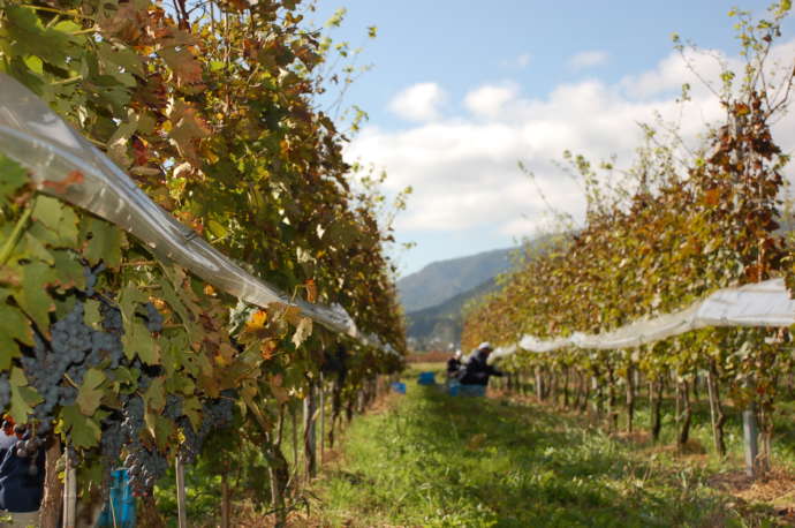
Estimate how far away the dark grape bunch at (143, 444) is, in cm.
272.3
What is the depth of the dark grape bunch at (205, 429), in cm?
326.2
